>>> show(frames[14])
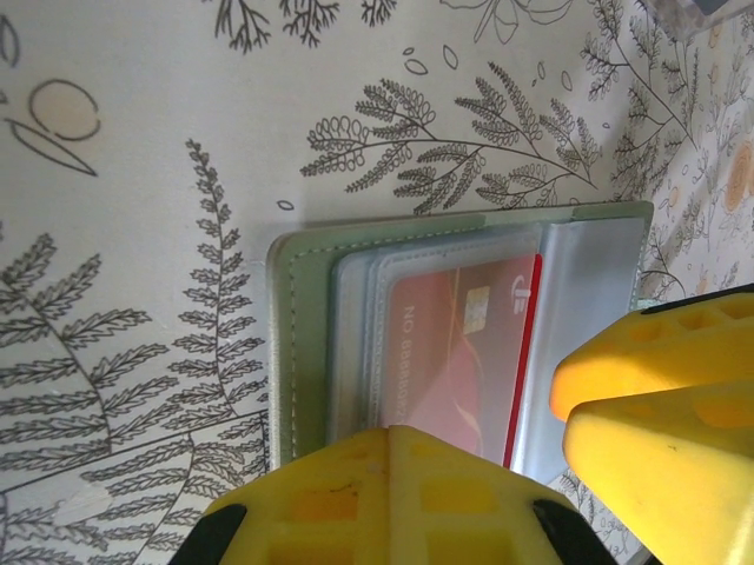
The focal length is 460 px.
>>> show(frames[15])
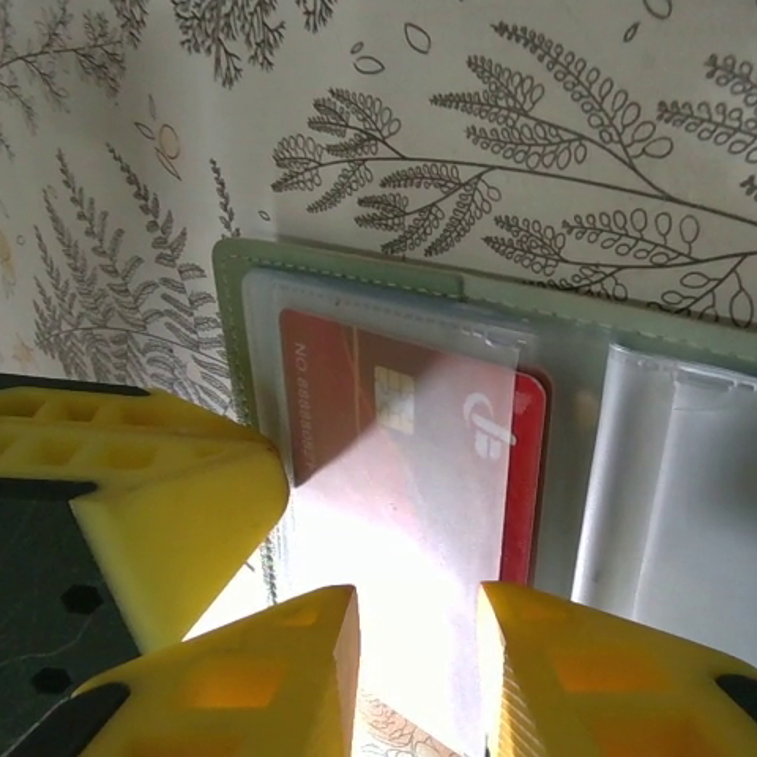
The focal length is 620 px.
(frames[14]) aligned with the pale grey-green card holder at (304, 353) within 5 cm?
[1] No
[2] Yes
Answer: 2
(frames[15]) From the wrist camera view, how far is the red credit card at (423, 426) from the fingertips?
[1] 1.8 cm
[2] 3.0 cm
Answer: 2
